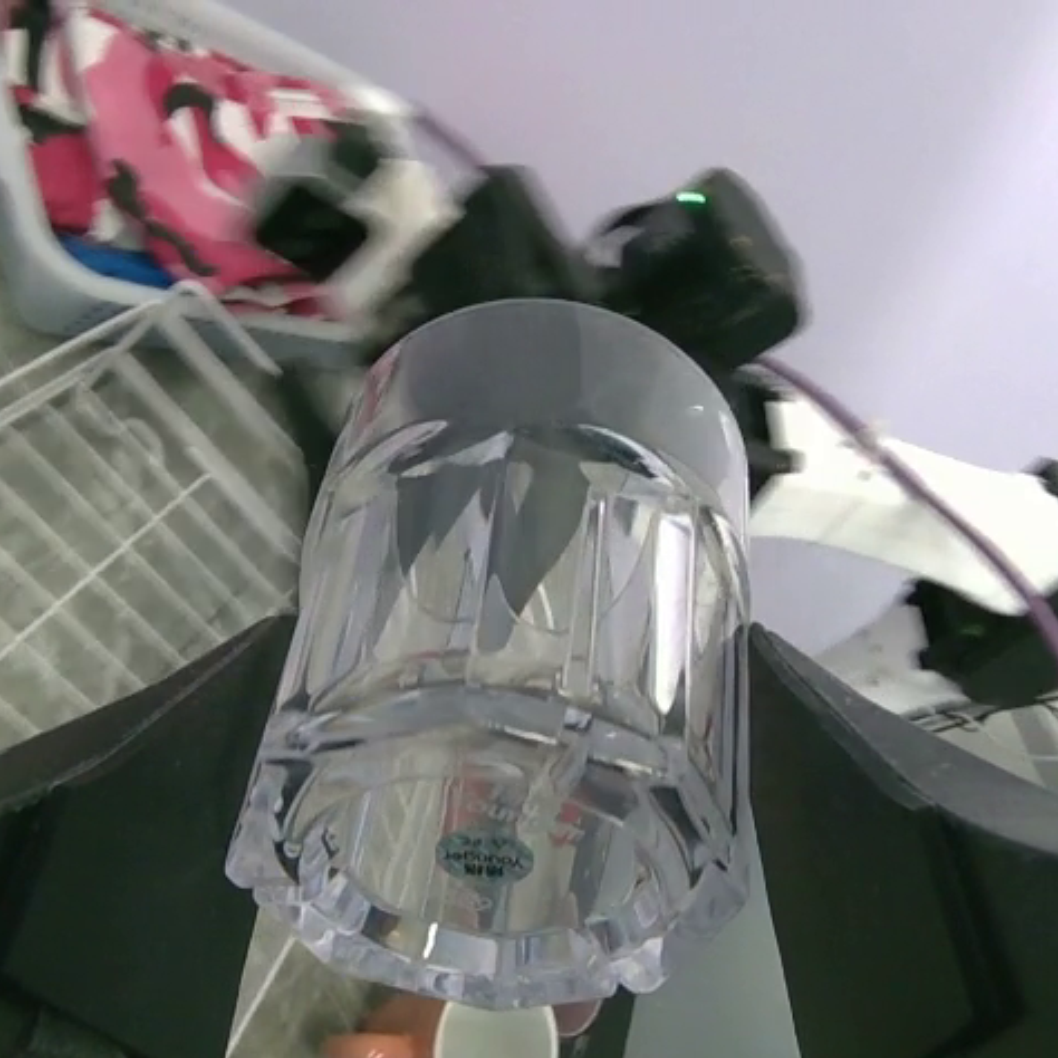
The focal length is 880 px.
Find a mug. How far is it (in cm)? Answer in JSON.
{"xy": [414, 1032], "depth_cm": 45.1}
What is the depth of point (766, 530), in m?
0.425
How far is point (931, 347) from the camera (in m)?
0.776
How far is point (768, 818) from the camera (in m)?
0.125
